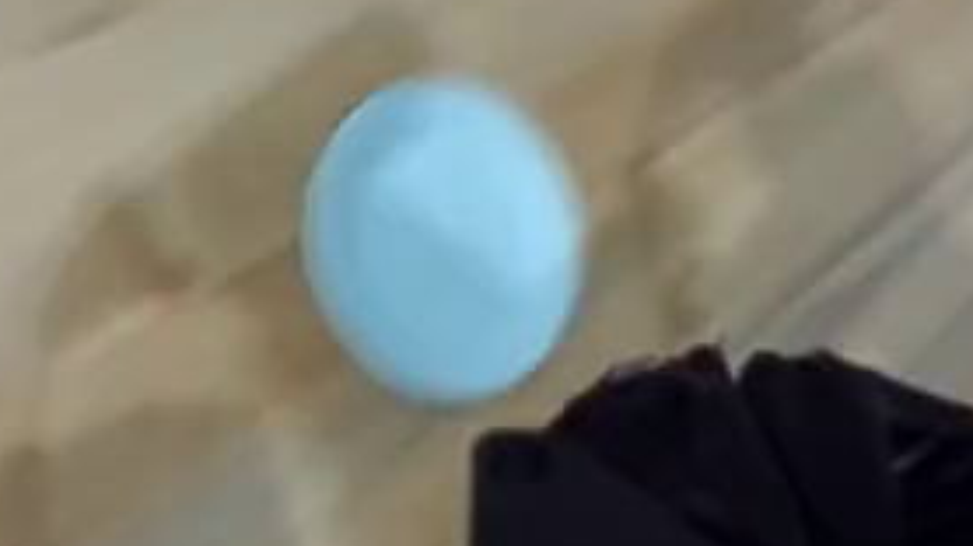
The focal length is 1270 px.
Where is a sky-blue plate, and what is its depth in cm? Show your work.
Location: (439, 197)
Edge pixels: (442, 82), (442, 400)
Span in pixels = 400 - 82 = 318 px
Physical span: about 11.8 cm
Distance = focal length * physical span / span in pixels = 1270 * 11.8 / 318 = 47.1 cm
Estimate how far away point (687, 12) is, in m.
0.559
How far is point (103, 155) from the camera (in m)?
0.404
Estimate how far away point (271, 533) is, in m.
0.411
